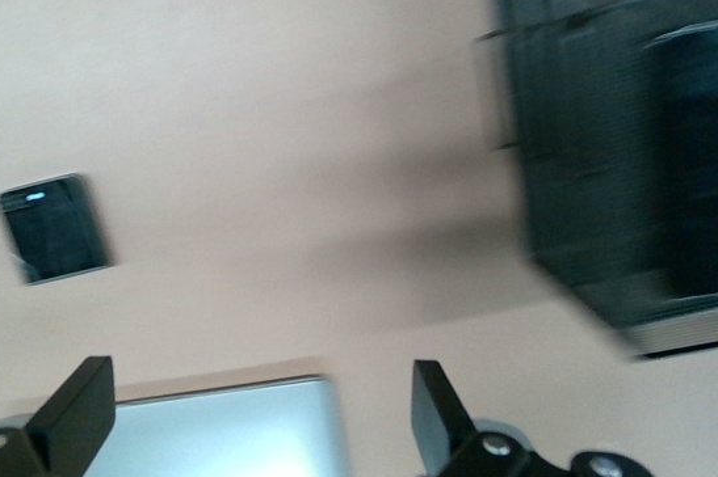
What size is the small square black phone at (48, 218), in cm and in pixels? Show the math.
Real span ≈ 8.4 cm
Edge pixels: (37, 182), (67, 276)
Span in the image = √((67 - 37)² + (276 - 182)²) = 99 px
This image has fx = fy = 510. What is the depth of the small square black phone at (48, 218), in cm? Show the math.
Distance from the camera = focal length × real span / span in the image = 510 × 8.4 / 99 = 43.3 cm
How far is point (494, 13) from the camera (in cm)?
38.9
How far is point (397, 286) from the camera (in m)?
0.438
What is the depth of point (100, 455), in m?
0.470
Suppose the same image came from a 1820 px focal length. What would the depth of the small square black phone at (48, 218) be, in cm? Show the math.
Distance from the camera = focal length × real span / span in the image = 1820 × 8.4 / 99 = 154.4 cm
